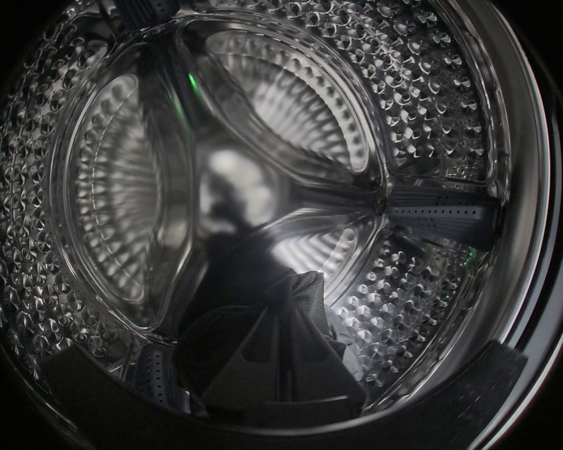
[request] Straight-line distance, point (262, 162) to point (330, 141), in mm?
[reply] About 117 mm
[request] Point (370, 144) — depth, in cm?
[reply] About 22.5 cm
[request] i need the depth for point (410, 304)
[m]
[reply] About 0.162 m
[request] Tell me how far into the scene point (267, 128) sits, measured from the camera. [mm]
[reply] About 136 mm
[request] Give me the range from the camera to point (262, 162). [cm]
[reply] About 13.6 cm
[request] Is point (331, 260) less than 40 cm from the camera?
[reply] Yes
